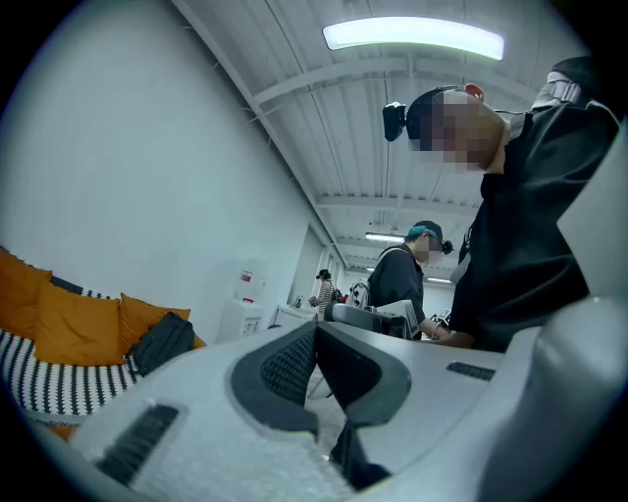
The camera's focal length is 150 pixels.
Prompt: whether the point at (x=235, y=154) is farther from the viewer than the point at (x=176, y=272)
Answer yes or no.
Response: yes

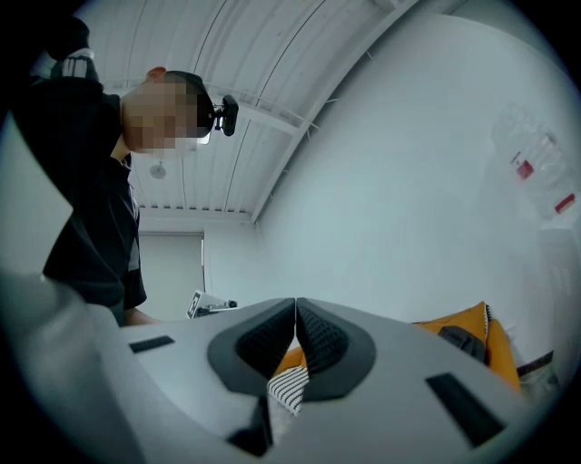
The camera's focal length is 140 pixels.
Prompt: whether the point at (x=354, y=196) is farther from the viewer than the point at (x=388, y=220)
Answer yes or no.
Response: yes

